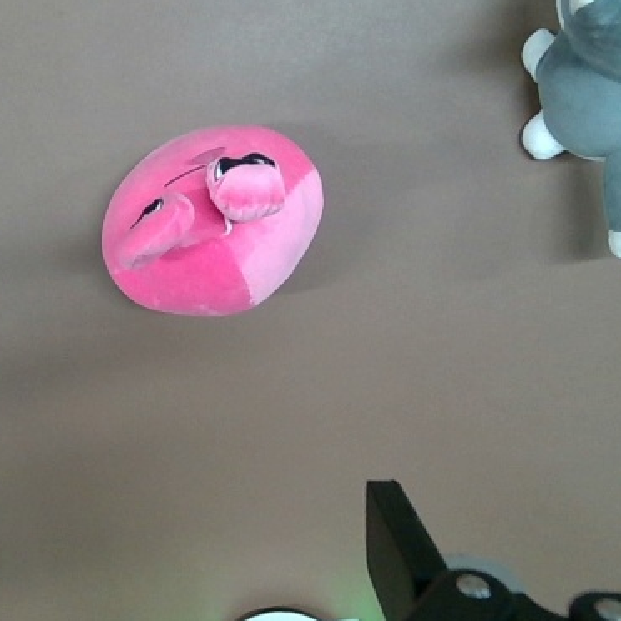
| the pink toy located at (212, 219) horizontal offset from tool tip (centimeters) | 0.9 right |
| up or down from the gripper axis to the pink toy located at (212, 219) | up |
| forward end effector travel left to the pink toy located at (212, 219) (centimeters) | 29.5 |
